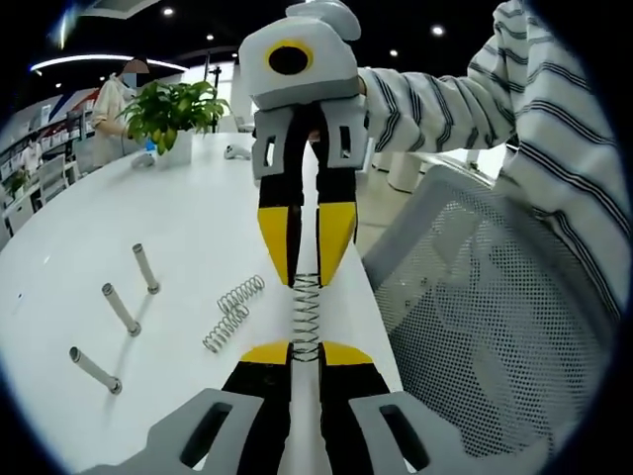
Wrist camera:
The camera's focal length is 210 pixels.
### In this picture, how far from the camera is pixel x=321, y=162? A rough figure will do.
About 12 cm

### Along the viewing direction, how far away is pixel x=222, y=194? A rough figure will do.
About 40 cm

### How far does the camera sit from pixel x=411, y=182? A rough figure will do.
About 326 cm

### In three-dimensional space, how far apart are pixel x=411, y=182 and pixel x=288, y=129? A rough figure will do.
About 375 cm

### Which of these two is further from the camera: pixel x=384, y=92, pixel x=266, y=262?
Pixel x=266, y=262

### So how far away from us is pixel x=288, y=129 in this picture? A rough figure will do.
About 13 cm

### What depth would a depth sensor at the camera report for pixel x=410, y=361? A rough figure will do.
About 18 cm

